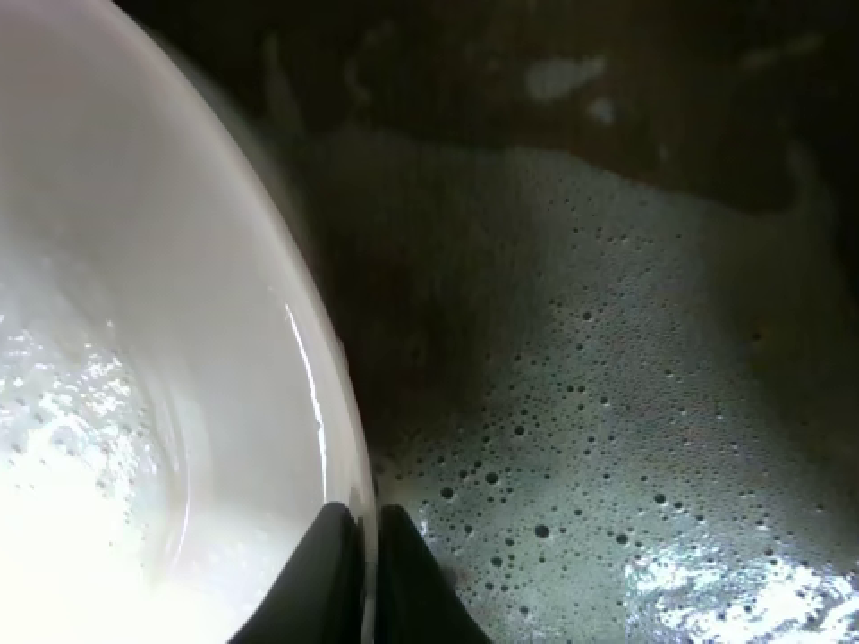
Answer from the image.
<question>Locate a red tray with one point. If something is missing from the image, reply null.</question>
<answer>null</answer>
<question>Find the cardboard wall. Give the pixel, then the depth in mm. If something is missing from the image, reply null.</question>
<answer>null</answer>
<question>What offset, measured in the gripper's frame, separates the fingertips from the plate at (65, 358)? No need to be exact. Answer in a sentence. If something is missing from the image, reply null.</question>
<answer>Getting the fingertips onto the plate at (65, 358) requires moving 59 mm to the left, 16 mm up and 29 mm forward.</answer>
